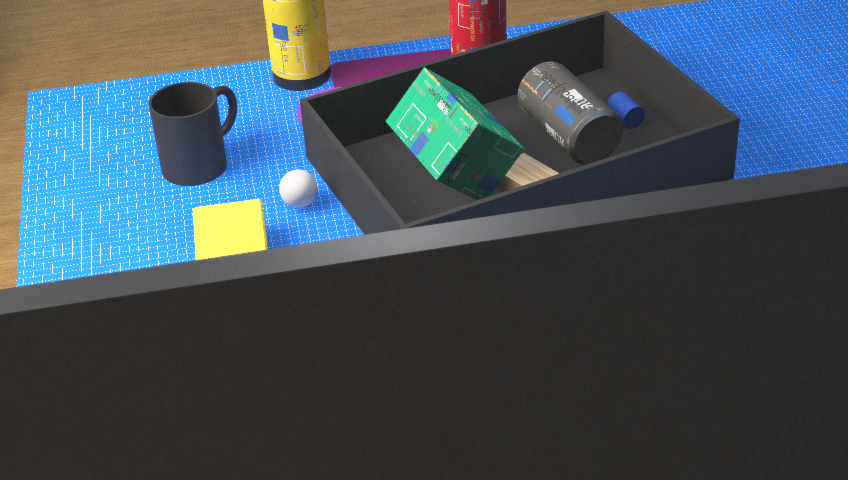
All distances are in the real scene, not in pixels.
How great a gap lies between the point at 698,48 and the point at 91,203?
2.406 feet

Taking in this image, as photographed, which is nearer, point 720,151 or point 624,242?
point 624,242

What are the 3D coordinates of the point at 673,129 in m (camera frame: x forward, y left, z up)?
(1.603, -0.274, 0.122)

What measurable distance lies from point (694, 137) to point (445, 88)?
25.8 cm

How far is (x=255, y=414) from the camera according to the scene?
78.7 centimetres

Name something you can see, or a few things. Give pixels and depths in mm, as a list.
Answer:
- cylinder [626, 109]: 1594 mm
- ball [298, 188]: 1500 mm

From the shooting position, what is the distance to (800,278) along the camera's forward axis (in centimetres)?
80.0

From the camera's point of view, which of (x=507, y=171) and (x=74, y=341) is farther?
(x=507, y=171)

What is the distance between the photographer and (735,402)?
33.50 inches

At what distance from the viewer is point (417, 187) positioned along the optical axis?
1540mm

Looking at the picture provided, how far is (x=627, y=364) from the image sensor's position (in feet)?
2.68

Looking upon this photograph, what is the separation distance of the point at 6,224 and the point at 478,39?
1.29 m

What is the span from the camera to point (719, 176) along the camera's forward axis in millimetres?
1520

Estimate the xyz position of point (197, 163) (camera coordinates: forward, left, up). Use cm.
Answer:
(155.2, 24.1, 8.1)

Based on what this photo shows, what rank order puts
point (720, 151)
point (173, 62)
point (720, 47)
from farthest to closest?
point (173, 62)
point (720, 47)
point (720, 151)

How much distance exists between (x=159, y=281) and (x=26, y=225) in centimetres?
84.5

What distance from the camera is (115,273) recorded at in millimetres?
737

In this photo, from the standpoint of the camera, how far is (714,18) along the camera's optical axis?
1.80 meters
